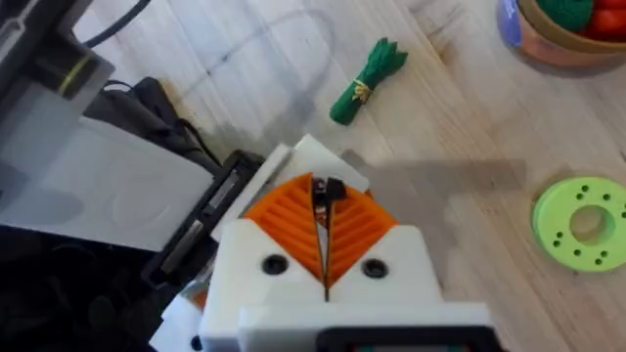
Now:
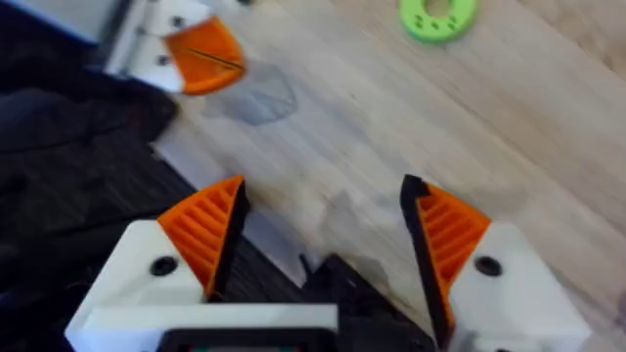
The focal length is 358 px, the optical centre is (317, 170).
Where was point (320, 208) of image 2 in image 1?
out of view
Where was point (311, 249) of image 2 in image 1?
out of view
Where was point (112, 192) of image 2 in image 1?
hidden
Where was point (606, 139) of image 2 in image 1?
out of view
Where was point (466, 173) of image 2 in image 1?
out of view
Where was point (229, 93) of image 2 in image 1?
hidden
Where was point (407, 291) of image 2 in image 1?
out of view
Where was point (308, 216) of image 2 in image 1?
out of view
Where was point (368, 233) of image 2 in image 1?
out of view
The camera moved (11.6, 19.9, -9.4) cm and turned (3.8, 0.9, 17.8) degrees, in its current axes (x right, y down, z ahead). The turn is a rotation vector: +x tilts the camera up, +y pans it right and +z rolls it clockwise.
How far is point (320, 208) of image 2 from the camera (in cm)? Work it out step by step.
In image 1: out of view, so can't triangulate
Depth ≈ 47.6 cm
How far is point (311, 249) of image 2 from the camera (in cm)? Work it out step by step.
In image 1: out of view, so can't triangulate
Depth ≈ 47.9 cm
